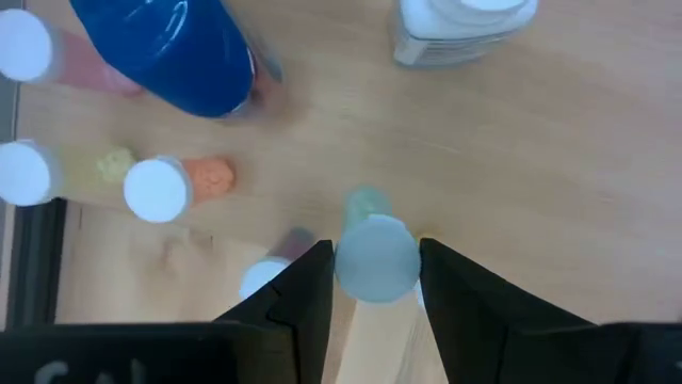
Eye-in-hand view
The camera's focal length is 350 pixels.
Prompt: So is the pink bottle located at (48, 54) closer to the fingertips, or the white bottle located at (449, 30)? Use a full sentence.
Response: Comparing distances from the fingertips to the pink bottle located at (48, 54) and to the white bottle located at (449, 30), the shorter one belongs to the white bottle.

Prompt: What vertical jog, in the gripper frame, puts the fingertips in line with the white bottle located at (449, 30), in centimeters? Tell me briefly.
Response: It's 6.9 cm up.

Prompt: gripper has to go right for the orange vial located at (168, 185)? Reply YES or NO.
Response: NO

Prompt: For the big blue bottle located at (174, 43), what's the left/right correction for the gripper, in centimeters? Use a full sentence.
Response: Relative to the jaws, the side-to-side position of the big blue bottle located at (174, 43) is 5.9 cm to the left.

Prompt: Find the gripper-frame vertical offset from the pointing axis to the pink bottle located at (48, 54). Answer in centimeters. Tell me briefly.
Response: The gripper should go 6.1 cm up.

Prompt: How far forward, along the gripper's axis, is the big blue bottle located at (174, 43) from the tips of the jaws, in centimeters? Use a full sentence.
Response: Projected onto the approach axis, the distance from the fingertips to the big blue bottle located at (174, 43) comes to 1.1 cm.

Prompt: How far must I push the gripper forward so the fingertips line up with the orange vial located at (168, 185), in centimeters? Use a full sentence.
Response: In the gripper's forward direction, the gap from the tips to the orange vial located at (168, 185) measures 3.4 cm.

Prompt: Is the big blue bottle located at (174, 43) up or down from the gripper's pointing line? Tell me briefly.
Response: Shift up.

